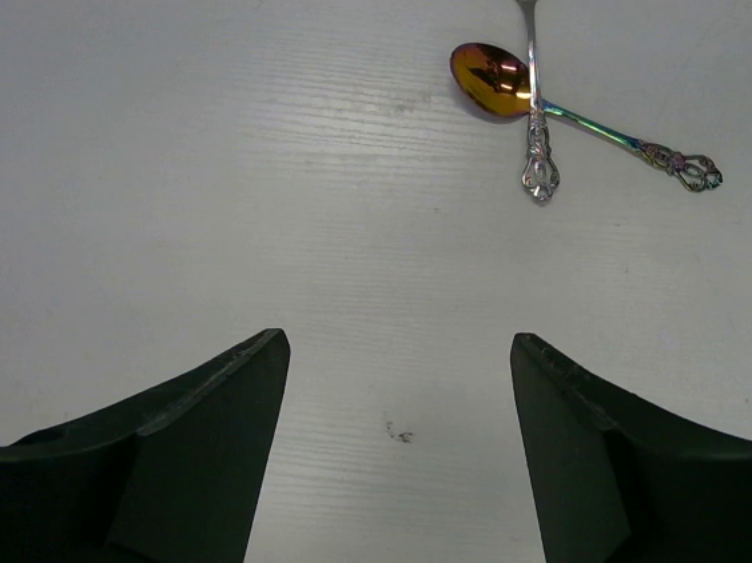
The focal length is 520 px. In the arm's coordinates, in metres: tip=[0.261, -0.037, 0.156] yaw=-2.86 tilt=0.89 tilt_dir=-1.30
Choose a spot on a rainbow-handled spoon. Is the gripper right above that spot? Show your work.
Rainbow-handled spoon: pixel (493, 78)
Where the gripper would land: (404, 314)
Error right in the picture ≈ 0.045 m
Error up in the picture ≈ 0.124 m
Picture right, in the arm's axes = (cos(yaw), sin(yaw)) = (cos(-2.86), sin(-2.86)) = (-0.961, -0.278)
Picture up, in the arm's axes = (-sin(yaw), cos(yaw)) = (0.278, -0.961)
Move = error right × picture right + error up × picture up = 0.045 × (-0.961, -0.278) + 0.124 × (0.278, -0.961) = (-0.009, -0.132) m
New position = tip + move = (0.261, -0.037) + (-0.009, -0.132) = (0.252, -0.169) m
Length of the move = √((-0.009)² + (-0.132)²) = 0.132 m
Lined up (within 0.02 m)? 0.132 ≥ 0.02, so no
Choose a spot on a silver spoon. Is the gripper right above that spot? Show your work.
Silver spoon: pixel (533, 75)
Where the gripper would land: (404, 314)
Error right in the picture ≈ 0.069 m
Error up in the picture ≈ 0.131 m
Picture right, in the arm's axes = (cos(yaw), sin(yaw)) = (cos(-2.86), sin(-2.86)) = (-0.961, -0.278)
Picture up, in the arm's axes = (-sin(yaw), cos(yaw)) = (0.278, -0.961)
Move = error right × picture right + error up × picture up = 0.069 × (-0.961, -0.278) + 0.131 × (0.278, -0.961) = (-0.030, -0.145) m
New position = tip + move = (0.261, -0.037) + (-0.030, -0.145) = (0.231, -0.182) m
Length of the move = √((-0.030)² + (-0.145)²) = 0.148 m
Lined up (within 0.02 m)? 0.148 ≥ 0.02, so no
